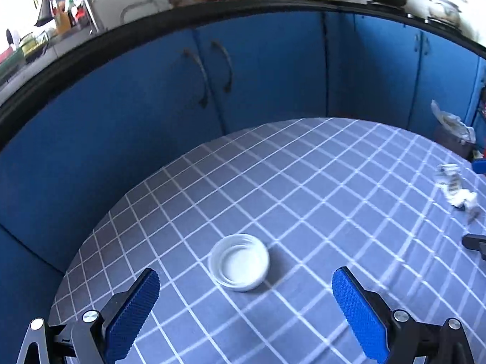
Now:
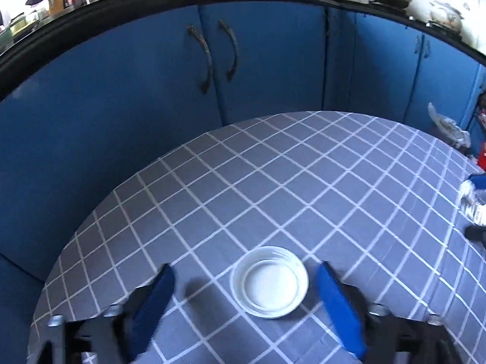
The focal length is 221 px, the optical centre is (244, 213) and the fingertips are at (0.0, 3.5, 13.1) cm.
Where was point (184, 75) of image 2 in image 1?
[183, 94]
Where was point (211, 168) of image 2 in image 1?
[204, 175]
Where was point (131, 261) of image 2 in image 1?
[136, 251]
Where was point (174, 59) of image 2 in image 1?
[172, 80]
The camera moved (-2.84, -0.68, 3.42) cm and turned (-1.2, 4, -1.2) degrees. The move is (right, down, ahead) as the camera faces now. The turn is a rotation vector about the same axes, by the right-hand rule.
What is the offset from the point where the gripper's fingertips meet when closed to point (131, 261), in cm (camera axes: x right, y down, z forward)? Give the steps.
In image 1: (136, 251)
Lens distortion: too large to triangulate
Depth ≈ 13.8 cm
Right of the camera ≈ -8.0 cm
Down from the camera ≈ 3.4 cm
From the fingertips = (right, down, depth) − fingertips = (-8.0, 3.4, 13.8) − (0.0, 3.5, 13.1) = (-8.0, -0.1, 0.7) cm
Between the fingers? no
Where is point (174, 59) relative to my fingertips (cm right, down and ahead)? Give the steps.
In image 1: (172, 80)
Lens distortion: too large to triangulate
Depth ≈ 22.0 cm
Right of the camera ≈ -9.0 cm
Down from the camera ≈ -19.8 cm
From the fingertips = (right, down, depth) − fingertips = (-9.0, -19.8, 22.0) − (0.0, 3.5, 13.1) = (-9.0, -23.3, 8.9) cm
Between the fingers? no
